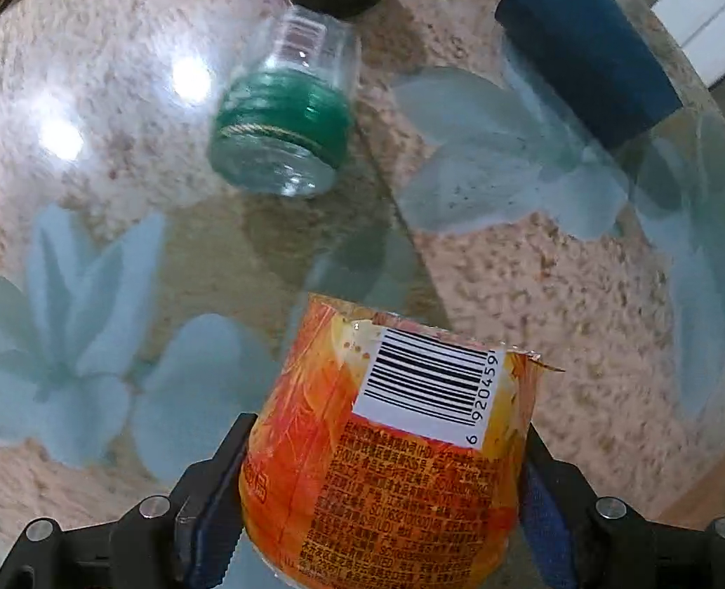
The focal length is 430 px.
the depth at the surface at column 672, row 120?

9.9 inches

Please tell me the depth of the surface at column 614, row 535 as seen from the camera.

2.4 inches

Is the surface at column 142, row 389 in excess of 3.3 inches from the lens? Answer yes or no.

yes

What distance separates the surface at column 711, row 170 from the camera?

9.8 inches

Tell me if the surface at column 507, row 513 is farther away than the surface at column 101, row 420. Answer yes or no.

no

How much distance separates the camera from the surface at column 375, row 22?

9.6 inches

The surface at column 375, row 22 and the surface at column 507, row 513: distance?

11.1 inches

